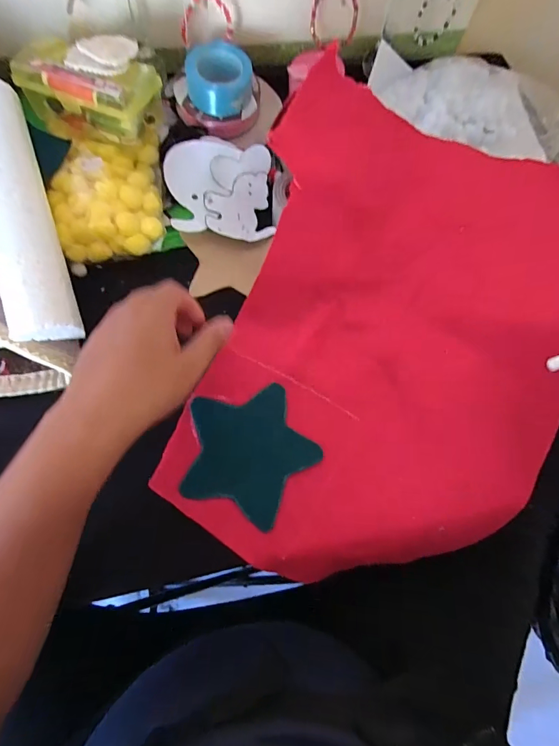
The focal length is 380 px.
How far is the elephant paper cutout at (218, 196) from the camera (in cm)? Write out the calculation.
Edges: (162, 168), (271, 168)
Physical span ≈ 11.4 cm
Span in pixels = 271 - 162 = 109 px
Depth = focal length × physical span / span in pixels = 380 × 11.4 / 109 = 39.7 cm
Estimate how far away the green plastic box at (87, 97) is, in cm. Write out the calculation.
Edges: (11, 77), (161, 112)
Physical span ≈ 15.2 cm
Span in pixels = √((161 - 11)² + (112 - 77)²) = 154 px
Depth = focal length × physical span / span in pixels = 380 × 15.2 / 154 = 37.5 cm
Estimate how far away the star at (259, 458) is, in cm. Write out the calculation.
Edges: (265, 387), (265, 533)
Physical span ≈ 12.7 cm
Span in pixels = 533 - 387 = 146 px
Depth = focal length × physical span / span in pixels = 380 × 12.7 / 146 = 33.1 cm
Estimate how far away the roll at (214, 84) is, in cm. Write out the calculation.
Edges: (218, 40), (218, 119)
Physical span ≈ 8.6 cm
Span in pixels = 119 - 40 = 79 px
Depth = focal length × physical span / span in pixels = 380 × 8.6 / 79 = 41.4 cm
